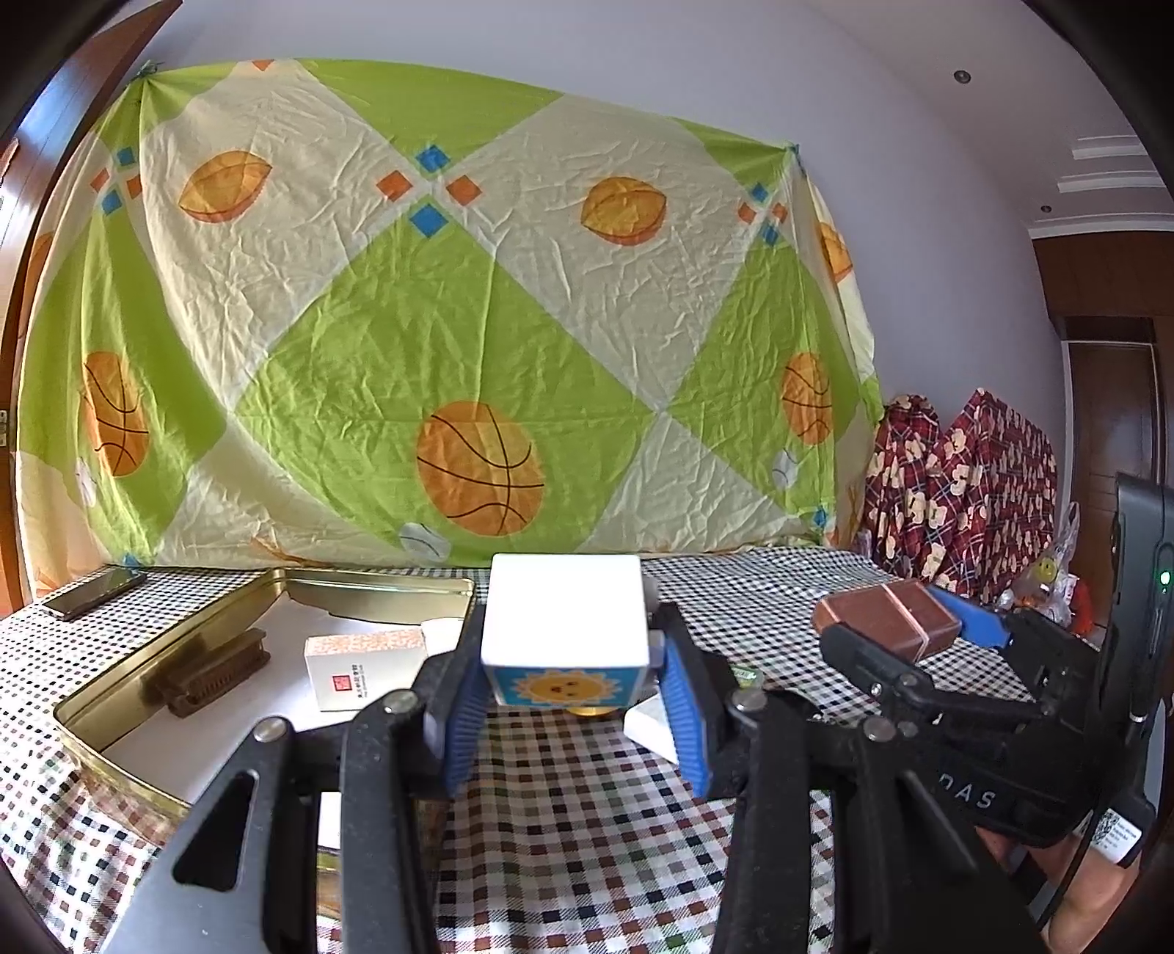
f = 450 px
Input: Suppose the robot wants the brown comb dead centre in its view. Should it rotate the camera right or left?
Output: left
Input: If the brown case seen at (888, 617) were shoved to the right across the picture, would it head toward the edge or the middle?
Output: the edge
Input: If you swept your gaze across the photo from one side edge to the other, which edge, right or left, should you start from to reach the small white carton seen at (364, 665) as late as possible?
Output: right
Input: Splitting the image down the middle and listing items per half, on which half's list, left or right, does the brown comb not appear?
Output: right
